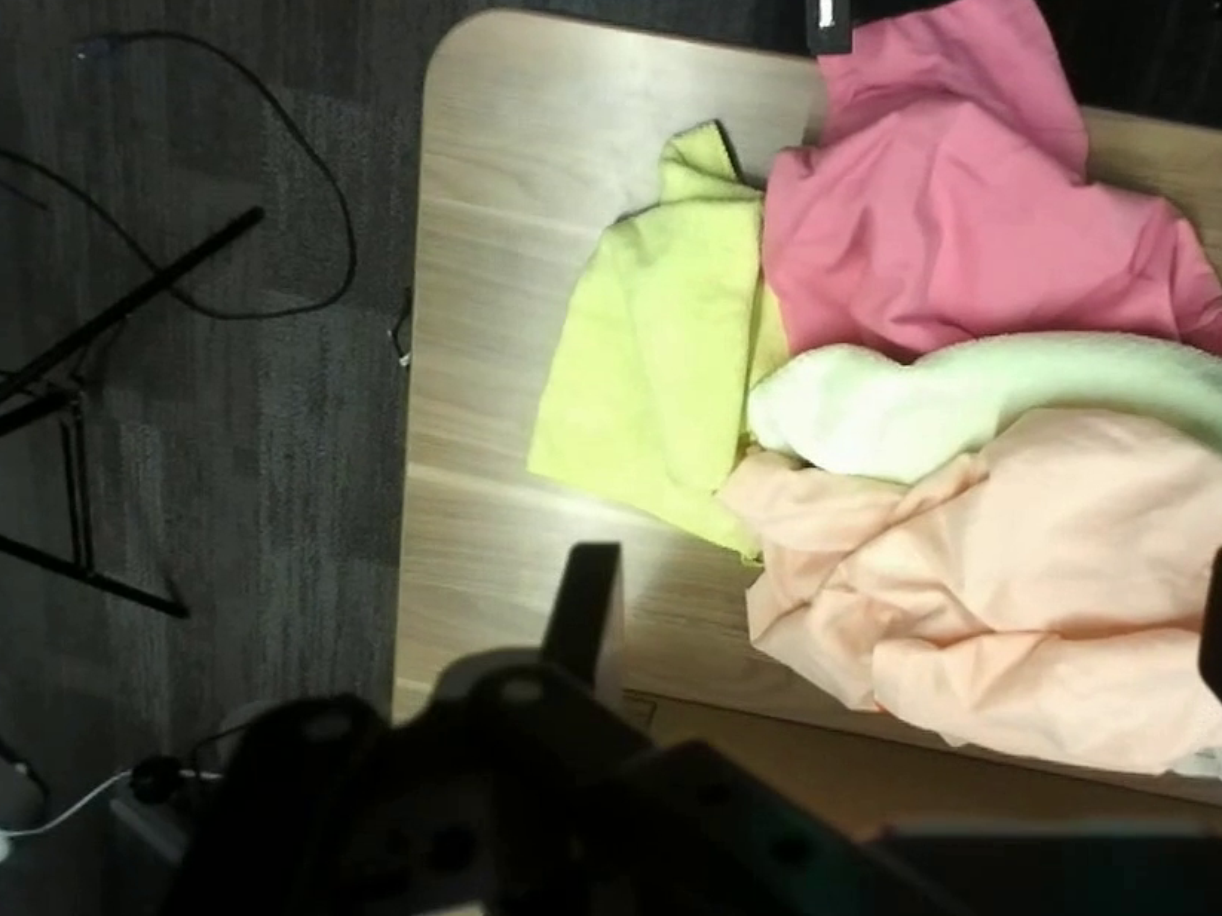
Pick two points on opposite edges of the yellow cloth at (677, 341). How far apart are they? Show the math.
Physical size ≈ 22.7 cm
Edges: (641, 509), (722, 139)
Apparent size = √((722 − 641)² + (509 − 139)²) = 379 px
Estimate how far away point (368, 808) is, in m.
0.100
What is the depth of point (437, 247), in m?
0.637
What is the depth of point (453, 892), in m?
0.115
